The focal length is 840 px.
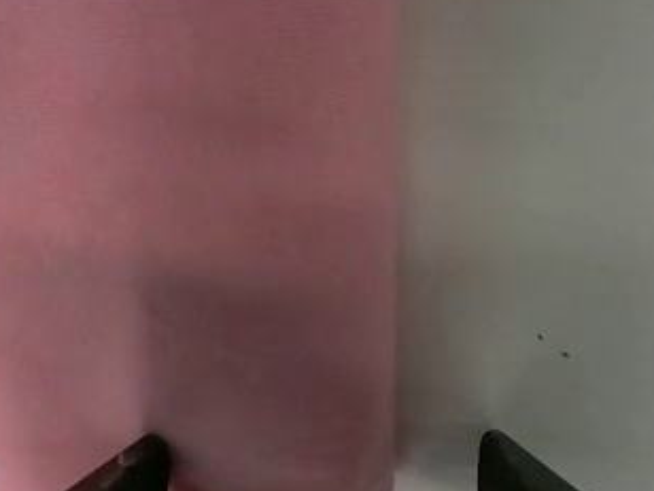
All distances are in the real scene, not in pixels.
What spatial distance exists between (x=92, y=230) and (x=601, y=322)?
0.275ft

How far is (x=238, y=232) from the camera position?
0.431 ft

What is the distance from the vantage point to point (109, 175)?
13.5 centimetres

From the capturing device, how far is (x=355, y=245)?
132 millimetres

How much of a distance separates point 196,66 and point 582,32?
5.4cm

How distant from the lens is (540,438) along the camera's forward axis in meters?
0.143

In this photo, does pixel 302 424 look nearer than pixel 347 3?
No

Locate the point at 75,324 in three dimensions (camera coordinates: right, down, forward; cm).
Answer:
(-4.5, 1.4, 14.8)

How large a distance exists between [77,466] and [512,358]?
3.40 inches

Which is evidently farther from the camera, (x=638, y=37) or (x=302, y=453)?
(x=302, y=453)

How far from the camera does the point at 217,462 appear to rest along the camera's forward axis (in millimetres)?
149

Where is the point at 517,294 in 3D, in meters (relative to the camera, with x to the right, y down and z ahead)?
(0.031, 0.008, 0.134)

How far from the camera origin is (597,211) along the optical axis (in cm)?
12.4

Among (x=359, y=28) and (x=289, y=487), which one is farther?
(x=289, y=487)

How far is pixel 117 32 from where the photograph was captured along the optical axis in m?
0.126

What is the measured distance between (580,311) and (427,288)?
0.083 feet

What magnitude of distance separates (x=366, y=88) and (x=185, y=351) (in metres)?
0.054

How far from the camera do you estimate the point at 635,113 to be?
0.381 feet

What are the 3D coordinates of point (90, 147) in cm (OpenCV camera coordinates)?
(-3.8, -1.5, 13.4)

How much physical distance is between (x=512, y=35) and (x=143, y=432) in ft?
0.304

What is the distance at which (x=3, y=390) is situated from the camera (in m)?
0.159
